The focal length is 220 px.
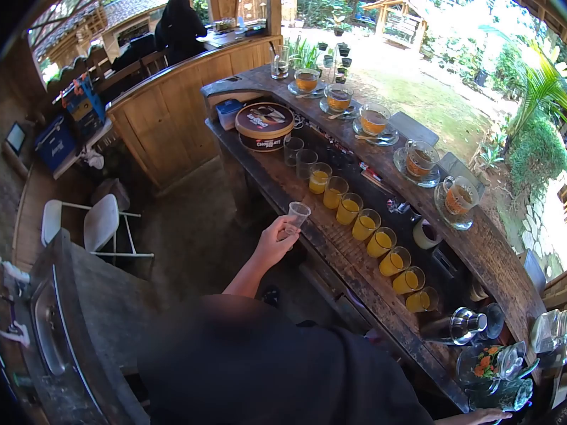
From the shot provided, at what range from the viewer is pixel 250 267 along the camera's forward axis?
16.82 inches

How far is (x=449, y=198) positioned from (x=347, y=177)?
0.339 m

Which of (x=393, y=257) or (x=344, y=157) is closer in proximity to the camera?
(x=393, y=257)

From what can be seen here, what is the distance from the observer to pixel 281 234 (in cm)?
48.8

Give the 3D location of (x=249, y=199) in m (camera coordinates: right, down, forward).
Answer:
(-0.212, -0.080, 1.349)

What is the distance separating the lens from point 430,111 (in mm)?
3253

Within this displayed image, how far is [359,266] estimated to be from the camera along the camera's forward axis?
524mm

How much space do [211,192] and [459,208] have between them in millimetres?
1722

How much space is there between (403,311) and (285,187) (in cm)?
48.2

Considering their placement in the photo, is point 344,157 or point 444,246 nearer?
point 444,246

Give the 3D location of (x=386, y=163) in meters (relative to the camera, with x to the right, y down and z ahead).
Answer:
(0.265, -0.129, 0.510)

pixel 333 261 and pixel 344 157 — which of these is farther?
pixel 344 157

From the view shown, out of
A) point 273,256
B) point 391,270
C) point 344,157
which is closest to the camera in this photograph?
point 273,256

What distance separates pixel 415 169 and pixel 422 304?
1.124ft

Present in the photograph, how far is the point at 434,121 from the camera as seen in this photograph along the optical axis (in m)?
2.990

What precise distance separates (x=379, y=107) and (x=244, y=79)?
542 mm

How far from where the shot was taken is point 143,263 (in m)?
1.404

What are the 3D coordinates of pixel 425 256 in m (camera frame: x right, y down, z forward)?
(0.406, 0.126, 0.523)

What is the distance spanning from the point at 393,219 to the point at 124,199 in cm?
216.7

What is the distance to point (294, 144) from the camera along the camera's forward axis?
76.3 centimetres

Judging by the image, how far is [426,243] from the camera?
0.529 m

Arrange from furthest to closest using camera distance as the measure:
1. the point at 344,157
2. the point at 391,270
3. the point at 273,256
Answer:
the point at 344,157
the point at 391,270
the point at 273,256

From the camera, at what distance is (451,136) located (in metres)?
2.773
